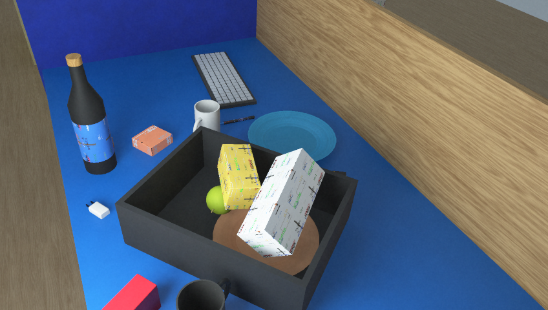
For this photo, is the bottle at pixel (89, 121) or the box at pixel (152, 140) closer to the camera?
[A] the box
[B] the bottle
B
Point (293, 303) and the plate at pixel (293, 134): which of them is farther from the lens?
[A] the plate at pixel (293, 134)
[B] point (293, 303)
A
Give me the depth of point (221, 157).
[A] 179.5 cm
[B] 352.5 cm
[C] 91.3 cm
C
Looking at this photo, what's the depth of point (146, 28)?
[A] 228.2 cm
[B] 151.2 cm
B
Depth reading at point (227, 279)?
[A] 75.5 cm
[B] 138.2 cm
[C] 41.2 cm
[D] 253.1 cm
A
what is the distance from camera to point (247, 103) minus the distance to point (90, 148)
[A] 73.8 cm
[B] 32.9 cm
[C] 49.2 cm
B
What is the depth value of point (124, 135)?
[A] 117.9 cm
[B] 178.0 cm
[C] 78.2 cm
A
